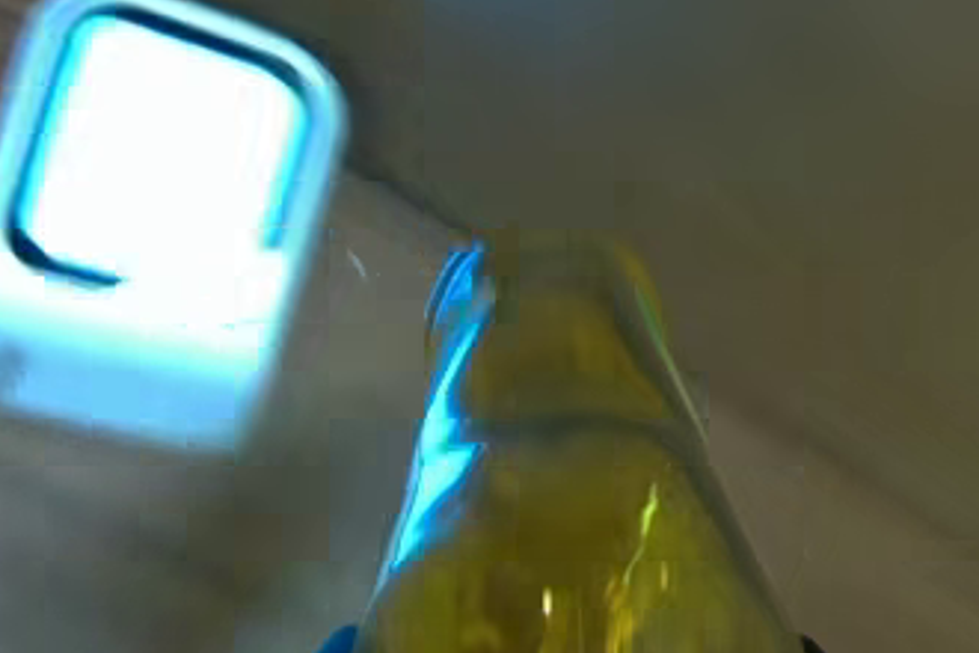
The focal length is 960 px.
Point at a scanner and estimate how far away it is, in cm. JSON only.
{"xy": [140, 218], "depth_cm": 27.8}
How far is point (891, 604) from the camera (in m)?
0.439
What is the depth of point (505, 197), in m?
0.382
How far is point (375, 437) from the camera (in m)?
0.361
